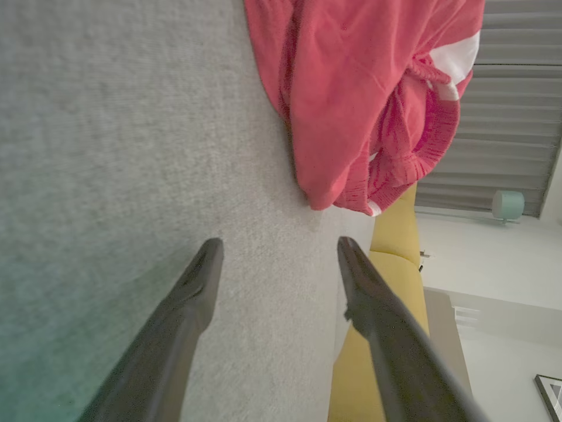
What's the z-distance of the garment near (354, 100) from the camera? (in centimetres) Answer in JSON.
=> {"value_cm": 12.9}
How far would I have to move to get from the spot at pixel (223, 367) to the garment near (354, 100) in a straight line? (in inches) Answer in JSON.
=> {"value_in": 5.3}
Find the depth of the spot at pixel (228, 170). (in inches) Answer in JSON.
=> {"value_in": 4.6}
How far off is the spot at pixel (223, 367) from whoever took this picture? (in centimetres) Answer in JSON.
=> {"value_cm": 12.9}
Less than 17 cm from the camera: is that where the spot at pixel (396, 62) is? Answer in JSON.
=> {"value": true}
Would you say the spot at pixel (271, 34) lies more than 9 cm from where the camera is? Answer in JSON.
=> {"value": true}
